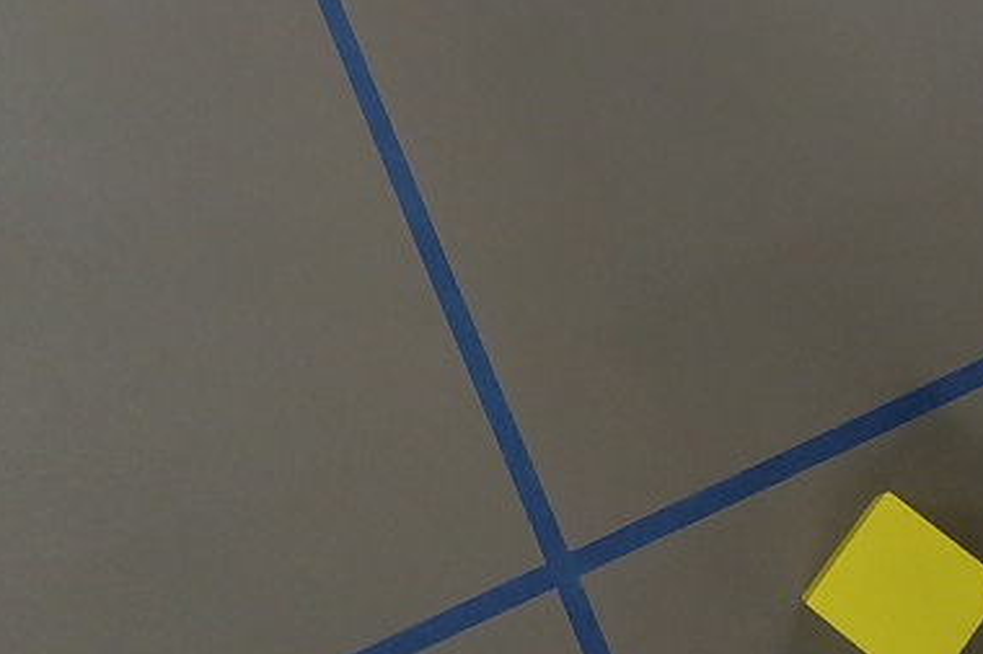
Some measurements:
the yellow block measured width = 5 cm
